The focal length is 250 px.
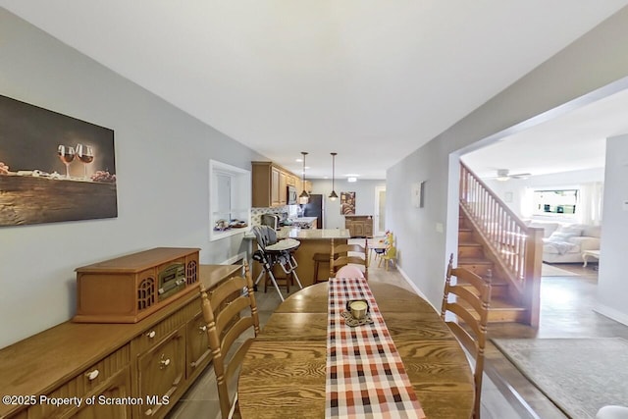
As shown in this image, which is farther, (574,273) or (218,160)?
(574,273)

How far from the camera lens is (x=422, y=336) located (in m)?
1.33

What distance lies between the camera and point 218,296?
1308 millimetres

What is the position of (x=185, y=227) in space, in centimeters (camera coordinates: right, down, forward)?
(-135, 19, 267)

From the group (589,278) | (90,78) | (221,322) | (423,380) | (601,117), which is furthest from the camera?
(589,278)

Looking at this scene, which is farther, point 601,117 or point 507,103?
point 601,117

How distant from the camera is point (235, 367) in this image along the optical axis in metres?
1.20

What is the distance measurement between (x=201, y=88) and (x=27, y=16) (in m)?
0.96

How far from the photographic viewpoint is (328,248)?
14.6 ft

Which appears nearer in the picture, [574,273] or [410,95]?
[410,95]

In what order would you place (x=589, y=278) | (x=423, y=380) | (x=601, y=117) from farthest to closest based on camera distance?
(x=589, y=278), (x=601, y=117), (x=423, y=380)

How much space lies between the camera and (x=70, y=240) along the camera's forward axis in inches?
59.2

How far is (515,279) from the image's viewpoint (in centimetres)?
350

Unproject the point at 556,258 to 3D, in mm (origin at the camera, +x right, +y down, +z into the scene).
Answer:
(5823, 1176, 6074)

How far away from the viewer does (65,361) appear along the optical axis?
3.68ft

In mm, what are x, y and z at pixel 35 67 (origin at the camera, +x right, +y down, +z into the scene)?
(-1467, -750, 1336)

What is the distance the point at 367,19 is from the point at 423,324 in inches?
65.1

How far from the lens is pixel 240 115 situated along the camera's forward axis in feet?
8.91

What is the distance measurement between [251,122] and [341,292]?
2.16m

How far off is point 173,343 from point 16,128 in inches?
58.9

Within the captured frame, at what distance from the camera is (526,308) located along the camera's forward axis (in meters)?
3.23

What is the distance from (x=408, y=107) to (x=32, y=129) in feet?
8.75

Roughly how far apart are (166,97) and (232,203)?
7.61 feet
